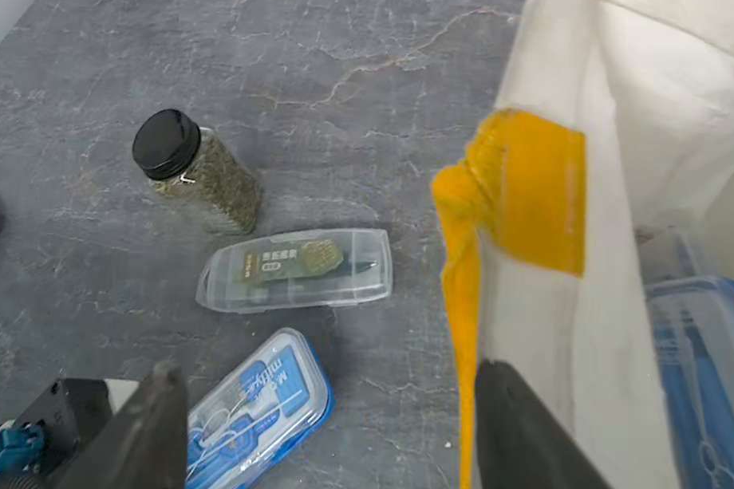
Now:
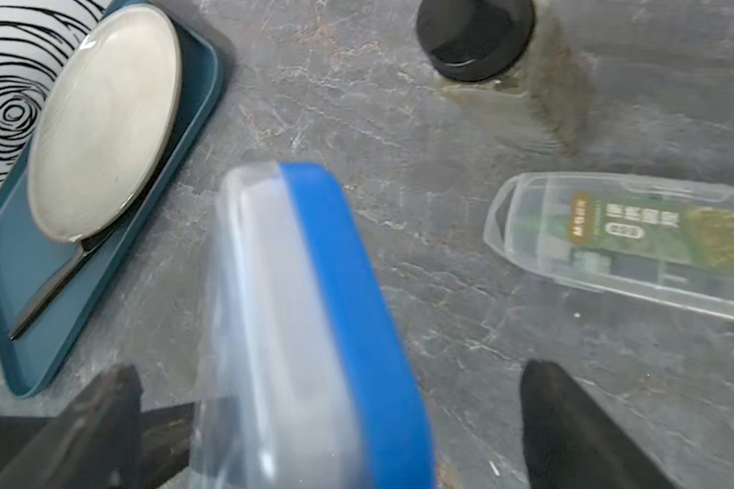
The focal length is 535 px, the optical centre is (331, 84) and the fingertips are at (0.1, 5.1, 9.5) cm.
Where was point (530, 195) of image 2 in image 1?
[222, 261]
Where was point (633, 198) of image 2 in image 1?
[275, 246]
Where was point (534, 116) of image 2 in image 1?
[211, 200]
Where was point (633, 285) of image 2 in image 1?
[278, 300]
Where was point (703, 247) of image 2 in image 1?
[308, 265]
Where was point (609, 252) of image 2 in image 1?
[265, 283]
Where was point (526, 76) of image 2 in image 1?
[201, 174]
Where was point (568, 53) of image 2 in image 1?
[234, 163]
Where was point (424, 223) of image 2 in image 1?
[158, 303]
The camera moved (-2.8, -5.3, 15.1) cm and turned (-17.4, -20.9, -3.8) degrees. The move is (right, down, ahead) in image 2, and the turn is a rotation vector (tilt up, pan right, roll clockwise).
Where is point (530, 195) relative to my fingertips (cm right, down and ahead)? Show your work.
Match in image 1: (222, 261)
Lens distortion: small
Without the rotation = (222, 261) rotated by (17.4, 20.9, 3.8) degrees = (416, 89)
Shift in x = 416 - 530 = -114 px
Pixels from centre = 416 - 331 = 85 px
Depth = (focal length × move right - pixels from centre × move ahead) / shift = (535 × (-2.8) - 85 × 15.1) / (-114) = (-1498 - 1283.5) / (-114) = -2781.5 / (-114) = 24.4 cm
Right of the camera ≈ 9.1 cm
Down from the camera ≈ 4.7 cm
Offset = (right, down, depth) - fingertips = (9.1, 4.7, 24.4) - (0.1, 5.1, 9.5) = (9.0, -0.4, 14.9) cm
If I closed now, would that point be between the fingertips? no
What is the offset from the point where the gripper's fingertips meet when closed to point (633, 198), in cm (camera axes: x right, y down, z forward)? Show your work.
Match in image 1: (275, 246)
Lens distortion: small
Without the rotation = (275, 246) rotated by (17.4, 20.9, 3.8) degrees = (468, 82)
Shift in x = 468 - 633 = -165 px
Pixels from centre = 468 - 331 = 137 px
Depth = (focal length × move right - pixels from centre × move ahead) / shift = (535 × (-2.8) - 137 × 15.1) / (-165) = (-1498 - 2068.7) / (-165) = -3566.7 / (-165) = 21.6 cm
Right of the camera ≈ 12.2 cm
Down from the camera ≈ 4.3 cm
Offset = (right, down, depth) - fingertips = (12.2, 4.3, 21.6) - (0.1, 5.1, 9.5) = (12.1, -0.8, 12.1) cm
If I closed now, would that point be between the fingertips? no
